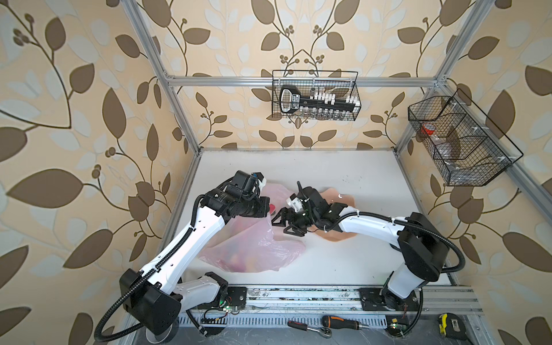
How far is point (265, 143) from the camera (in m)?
1.234
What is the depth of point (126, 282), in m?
0.391
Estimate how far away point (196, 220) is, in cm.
47.9
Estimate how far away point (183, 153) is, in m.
1.161
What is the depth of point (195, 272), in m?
0.817
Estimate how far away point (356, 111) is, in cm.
86.2
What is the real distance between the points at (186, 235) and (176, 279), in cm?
8.6
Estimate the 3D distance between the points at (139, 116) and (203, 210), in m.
0.556
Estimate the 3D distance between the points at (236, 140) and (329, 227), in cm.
79.2
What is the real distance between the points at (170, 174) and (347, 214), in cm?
84.5
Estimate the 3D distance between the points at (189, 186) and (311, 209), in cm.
72.2
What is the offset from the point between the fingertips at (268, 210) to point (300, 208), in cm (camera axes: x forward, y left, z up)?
2.2, -11.4, 0.2
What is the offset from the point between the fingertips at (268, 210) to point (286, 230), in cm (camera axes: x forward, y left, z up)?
6.1, -6.4, -8.9
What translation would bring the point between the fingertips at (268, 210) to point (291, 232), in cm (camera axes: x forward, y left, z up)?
4.1, -8.1, -9.2
